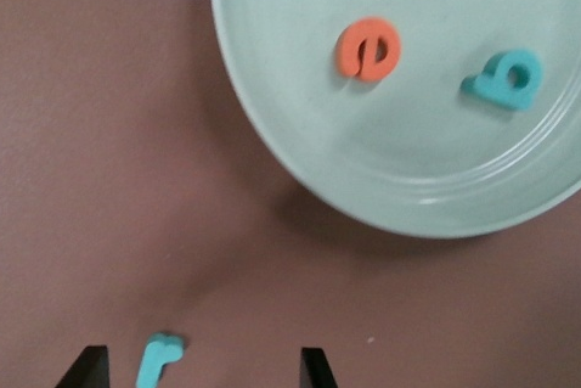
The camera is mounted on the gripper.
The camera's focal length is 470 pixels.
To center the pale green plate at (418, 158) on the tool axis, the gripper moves 91 mm right and 71 mm up.
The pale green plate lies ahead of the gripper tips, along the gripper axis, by 51 mm.
